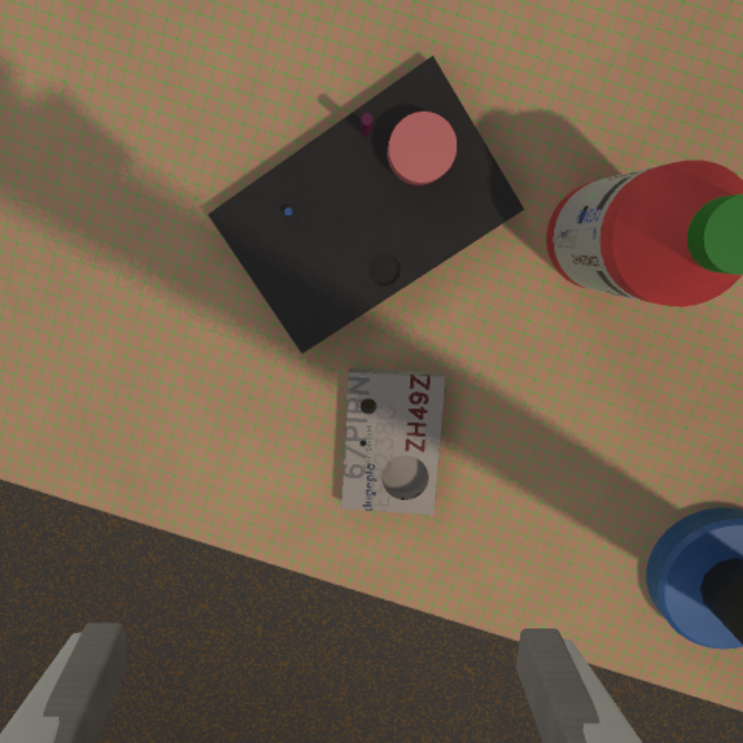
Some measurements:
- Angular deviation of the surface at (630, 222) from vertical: 33°
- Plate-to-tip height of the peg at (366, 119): 3.7cm
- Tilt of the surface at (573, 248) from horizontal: 90°
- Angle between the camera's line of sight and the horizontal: 78°
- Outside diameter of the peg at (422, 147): 3.7cm
